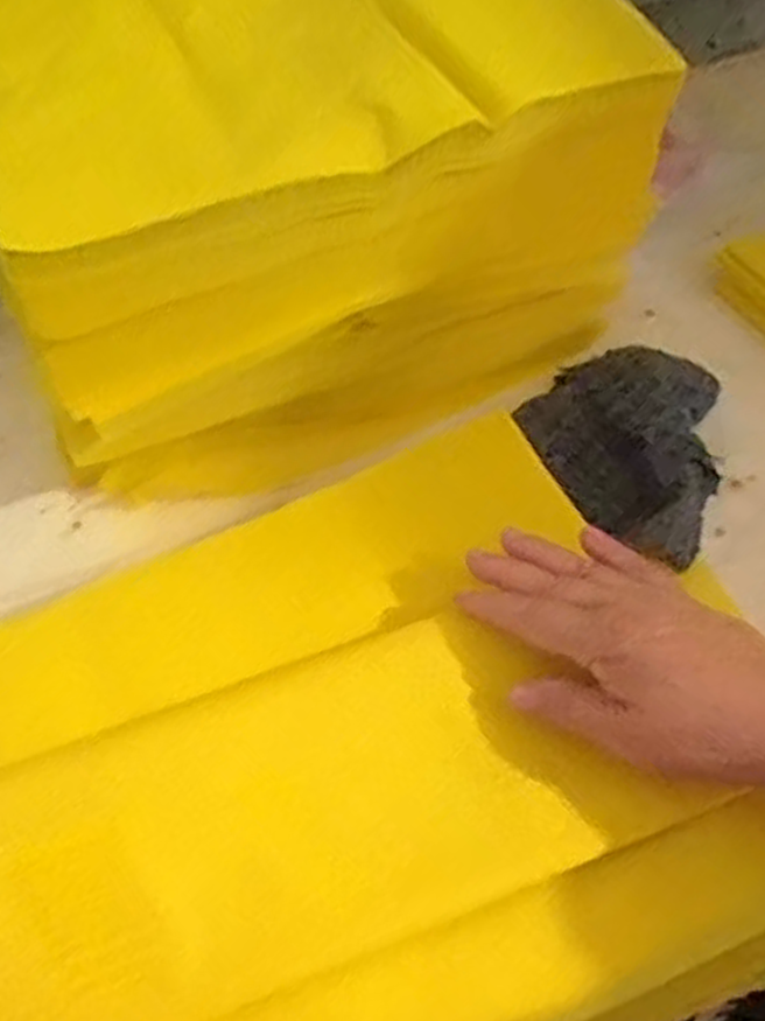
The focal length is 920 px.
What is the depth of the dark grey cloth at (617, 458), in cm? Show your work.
Edge pixels: (644, 346), (644, 555)
Physical span ≈ 12.6 cm
Span in pixels = 555 - 346 = 209 px
Distance = focal length × physical span / span in pixels = 920 × 12.6 / 209 = 55.5 cm
